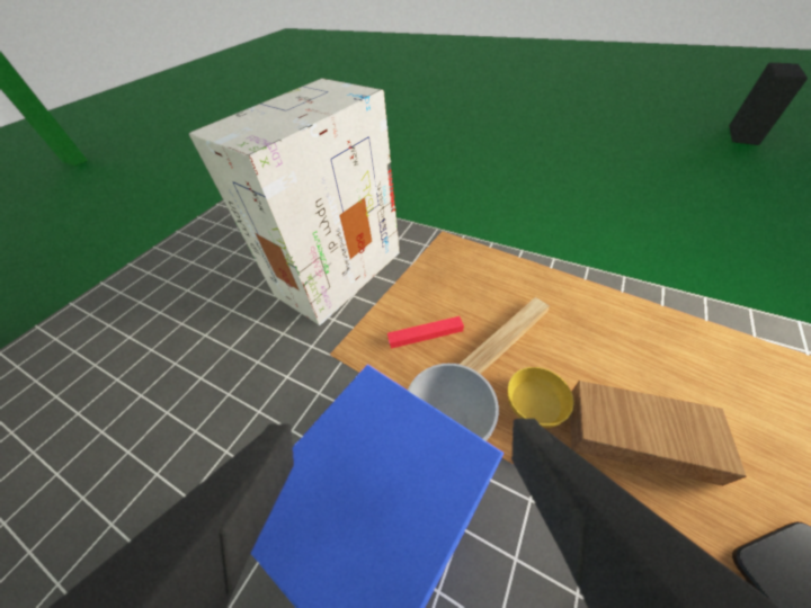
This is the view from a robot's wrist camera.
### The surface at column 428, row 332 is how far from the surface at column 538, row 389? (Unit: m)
0.137m

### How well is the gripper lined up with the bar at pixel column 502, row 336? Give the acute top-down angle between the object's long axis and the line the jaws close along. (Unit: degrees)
40°

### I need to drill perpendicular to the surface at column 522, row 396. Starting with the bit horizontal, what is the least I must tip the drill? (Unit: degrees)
90°

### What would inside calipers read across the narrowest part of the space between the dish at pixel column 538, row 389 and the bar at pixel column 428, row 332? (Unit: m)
0.086m

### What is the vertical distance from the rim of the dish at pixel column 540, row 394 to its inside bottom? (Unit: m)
0.018m

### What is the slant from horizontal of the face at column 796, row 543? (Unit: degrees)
0°

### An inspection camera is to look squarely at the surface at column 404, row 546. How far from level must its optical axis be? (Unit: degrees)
90°

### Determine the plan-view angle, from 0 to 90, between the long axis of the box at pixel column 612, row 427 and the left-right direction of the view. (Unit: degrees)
15°

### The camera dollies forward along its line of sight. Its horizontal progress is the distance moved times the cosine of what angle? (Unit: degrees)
49°

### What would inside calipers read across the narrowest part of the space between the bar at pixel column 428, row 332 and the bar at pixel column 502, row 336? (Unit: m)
0.033m

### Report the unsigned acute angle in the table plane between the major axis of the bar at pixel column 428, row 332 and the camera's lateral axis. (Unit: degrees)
14°

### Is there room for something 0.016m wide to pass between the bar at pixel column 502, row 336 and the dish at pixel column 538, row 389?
yes

